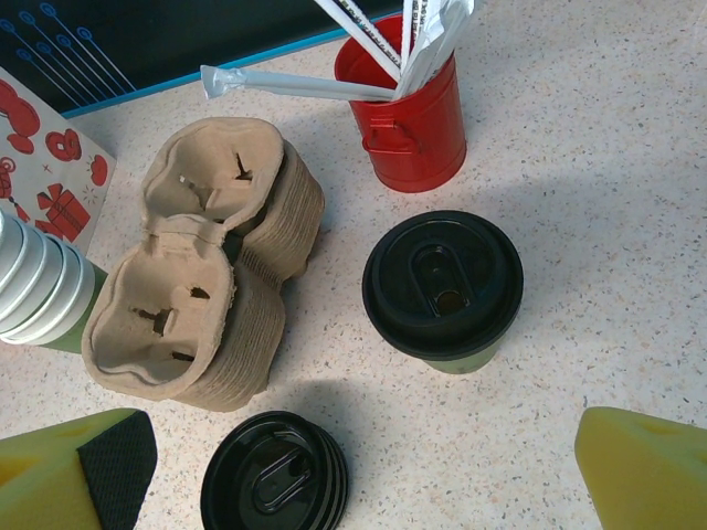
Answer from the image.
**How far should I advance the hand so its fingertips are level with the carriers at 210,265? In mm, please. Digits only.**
194

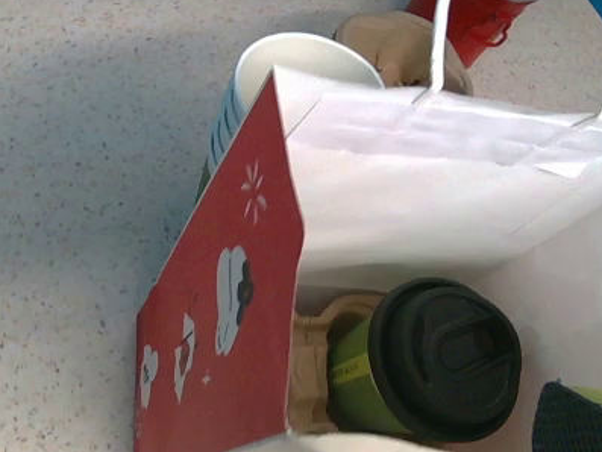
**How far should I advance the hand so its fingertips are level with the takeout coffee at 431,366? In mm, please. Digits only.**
164

